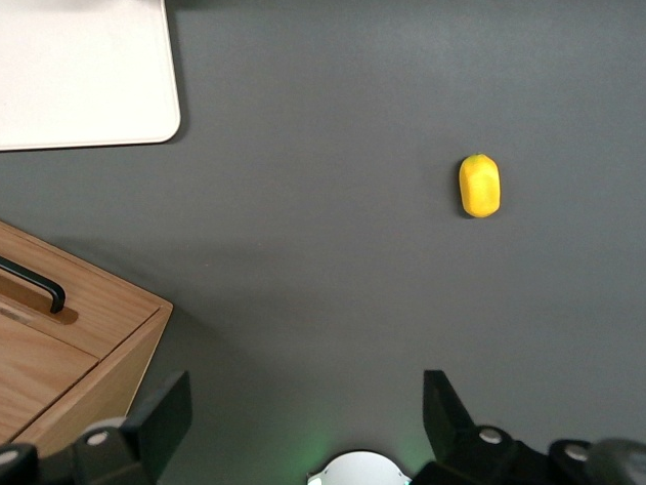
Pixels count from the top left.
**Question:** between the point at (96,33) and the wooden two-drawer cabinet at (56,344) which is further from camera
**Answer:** The point at (96,33)

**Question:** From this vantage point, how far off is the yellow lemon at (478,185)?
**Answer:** 0.485 meters

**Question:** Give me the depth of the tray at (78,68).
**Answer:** 0.510 meters

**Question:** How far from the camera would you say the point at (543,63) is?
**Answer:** 0.484 meters

